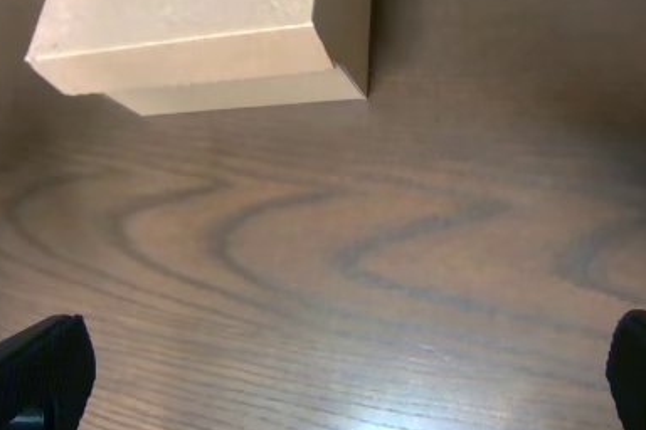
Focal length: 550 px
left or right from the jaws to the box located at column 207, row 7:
Left.
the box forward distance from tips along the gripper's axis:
24.4 centimetres.
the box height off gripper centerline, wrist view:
1.8 centimetres up.
